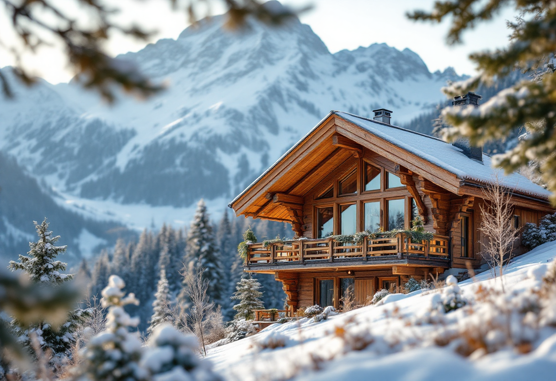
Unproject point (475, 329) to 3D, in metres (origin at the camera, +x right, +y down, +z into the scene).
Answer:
(2.29, 1.61, 6.73)

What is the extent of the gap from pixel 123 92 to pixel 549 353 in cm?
522

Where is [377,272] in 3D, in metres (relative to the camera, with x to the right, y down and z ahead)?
(3.54, 2.90, 20.55)

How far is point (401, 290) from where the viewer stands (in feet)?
59.7

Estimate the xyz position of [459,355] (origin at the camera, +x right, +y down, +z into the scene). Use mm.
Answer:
(2070, 1877, 6613)

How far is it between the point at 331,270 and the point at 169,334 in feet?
49.9

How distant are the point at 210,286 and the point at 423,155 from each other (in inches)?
1450

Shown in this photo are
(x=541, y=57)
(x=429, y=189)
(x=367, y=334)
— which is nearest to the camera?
(x=367, y=334)

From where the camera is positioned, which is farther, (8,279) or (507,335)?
(507,335)

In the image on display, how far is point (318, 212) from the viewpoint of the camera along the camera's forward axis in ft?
74.8

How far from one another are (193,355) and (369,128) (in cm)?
1364

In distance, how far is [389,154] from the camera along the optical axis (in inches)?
738

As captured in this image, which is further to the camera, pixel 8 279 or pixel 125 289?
pixel 125 289

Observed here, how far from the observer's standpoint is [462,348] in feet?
21.9

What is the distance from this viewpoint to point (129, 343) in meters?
6.85

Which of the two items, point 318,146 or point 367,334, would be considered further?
point 318,146

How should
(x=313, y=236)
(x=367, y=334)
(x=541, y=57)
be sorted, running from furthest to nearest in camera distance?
(x=313, y=236), (x=541, y=57), (x=367, y=334)

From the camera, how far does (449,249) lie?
1916 centimetres

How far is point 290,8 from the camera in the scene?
6148 mm

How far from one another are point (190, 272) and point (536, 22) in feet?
69.3

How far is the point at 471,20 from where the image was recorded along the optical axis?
303 inches

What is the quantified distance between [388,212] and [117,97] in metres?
15.7

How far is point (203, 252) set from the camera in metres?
51.6
